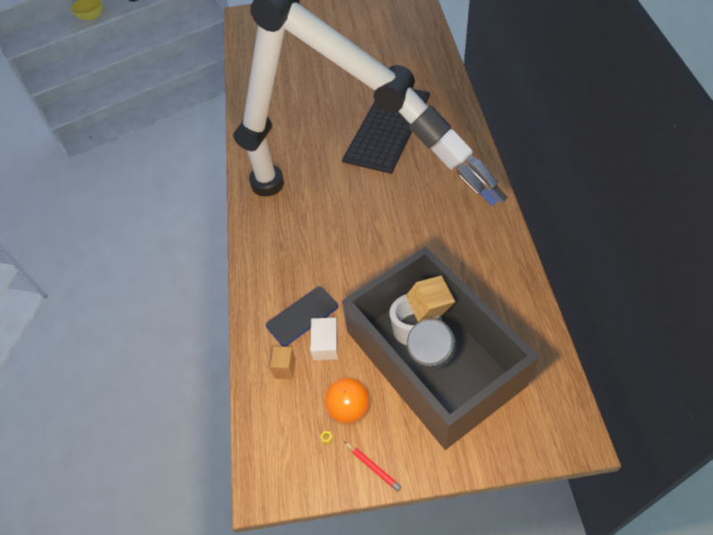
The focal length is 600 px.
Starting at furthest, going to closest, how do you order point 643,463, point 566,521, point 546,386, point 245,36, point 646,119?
point 245,36 > point 566,521 > point 643,463 > point 546,386 > point 646,119

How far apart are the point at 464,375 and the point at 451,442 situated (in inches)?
5.45

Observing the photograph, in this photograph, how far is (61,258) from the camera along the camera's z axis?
2.38m

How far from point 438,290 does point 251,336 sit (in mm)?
393

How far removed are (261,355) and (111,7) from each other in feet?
6.28

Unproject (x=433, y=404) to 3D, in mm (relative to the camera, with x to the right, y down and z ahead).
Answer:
(126, 223, 981)

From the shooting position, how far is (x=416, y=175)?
1.44 m

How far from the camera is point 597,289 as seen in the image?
53.03 inches

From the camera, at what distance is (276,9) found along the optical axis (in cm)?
98.7

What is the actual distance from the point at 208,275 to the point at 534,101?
133.5 centimetres

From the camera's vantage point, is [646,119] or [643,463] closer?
[646,119]

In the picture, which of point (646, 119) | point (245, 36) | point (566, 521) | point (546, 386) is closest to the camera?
point (646, 119)

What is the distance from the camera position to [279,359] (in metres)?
1.12

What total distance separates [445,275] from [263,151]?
50.8 centimetres

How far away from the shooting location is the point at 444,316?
1.21 metres

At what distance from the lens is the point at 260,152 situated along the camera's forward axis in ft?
4.39

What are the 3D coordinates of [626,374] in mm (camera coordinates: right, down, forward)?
(569, 226, 1265)

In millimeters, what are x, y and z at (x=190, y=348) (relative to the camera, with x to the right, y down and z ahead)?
(-582, 282, 2106)

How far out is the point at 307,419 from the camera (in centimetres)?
110.7

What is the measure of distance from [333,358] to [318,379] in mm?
50

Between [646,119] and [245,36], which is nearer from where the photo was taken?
[646,119]

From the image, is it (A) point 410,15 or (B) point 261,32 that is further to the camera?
(A) point 410,15

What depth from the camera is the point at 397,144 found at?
4.857 ft
